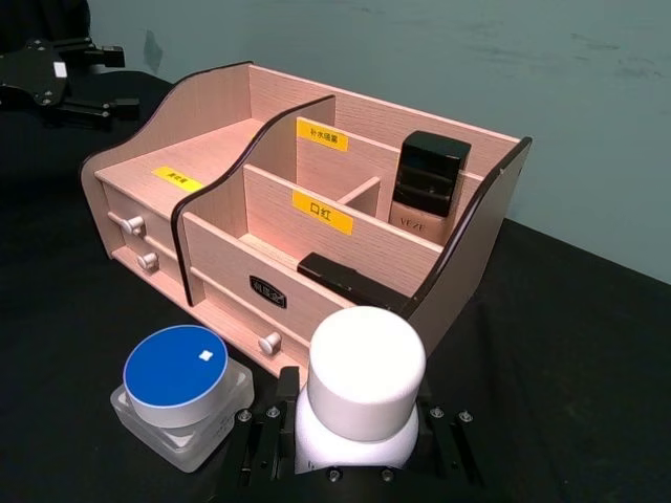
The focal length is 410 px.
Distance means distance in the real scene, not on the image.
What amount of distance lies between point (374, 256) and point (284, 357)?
9.5 centimetres

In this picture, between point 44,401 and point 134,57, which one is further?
point 134,57

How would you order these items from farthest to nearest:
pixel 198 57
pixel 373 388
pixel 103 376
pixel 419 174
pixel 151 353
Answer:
pixel 198 57
pixel 103 376
pixel 419 174
pixel 151 353
pixel 373 388

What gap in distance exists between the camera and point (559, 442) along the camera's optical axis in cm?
25.4

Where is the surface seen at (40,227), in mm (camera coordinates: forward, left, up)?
(402, 287, 23)

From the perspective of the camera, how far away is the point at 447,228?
0.869 feet

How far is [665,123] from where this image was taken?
13.69 inches

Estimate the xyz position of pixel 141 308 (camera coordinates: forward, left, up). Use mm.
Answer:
(324, 151, -45)

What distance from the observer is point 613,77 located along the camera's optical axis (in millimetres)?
355

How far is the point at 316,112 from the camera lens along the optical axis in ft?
1.131

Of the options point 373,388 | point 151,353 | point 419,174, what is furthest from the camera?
point 419,174

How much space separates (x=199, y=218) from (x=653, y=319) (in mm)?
371

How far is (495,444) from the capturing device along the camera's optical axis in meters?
0.251

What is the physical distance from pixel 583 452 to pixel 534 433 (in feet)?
0.095

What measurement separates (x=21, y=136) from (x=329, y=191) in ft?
1.601

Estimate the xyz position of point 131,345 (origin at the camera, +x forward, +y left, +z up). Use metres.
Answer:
(0.296, 0.145, -0.068)

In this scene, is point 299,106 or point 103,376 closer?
point 103,376

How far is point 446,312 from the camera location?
284mm

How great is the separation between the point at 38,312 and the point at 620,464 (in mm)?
414

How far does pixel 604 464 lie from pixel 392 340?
0.215m

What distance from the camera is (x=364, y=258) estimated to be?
266mm

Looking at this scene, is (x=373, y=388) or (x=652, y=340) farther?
(x=652, y=340)

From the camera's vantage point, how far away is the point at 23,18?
81.6 centimetres
